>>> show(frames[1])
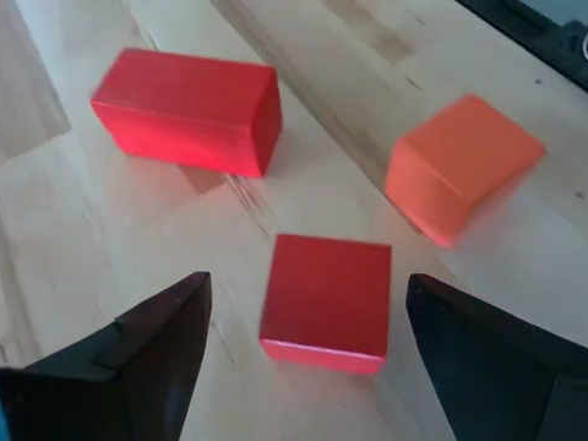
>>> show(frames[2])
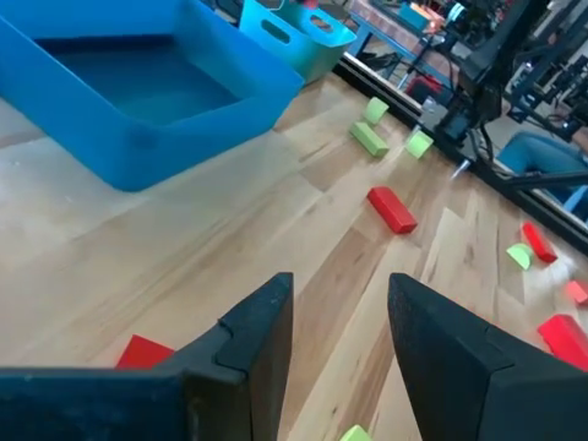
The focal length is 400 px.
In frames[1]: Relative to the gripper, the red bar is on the left.
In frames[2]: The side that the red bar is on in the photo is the right.
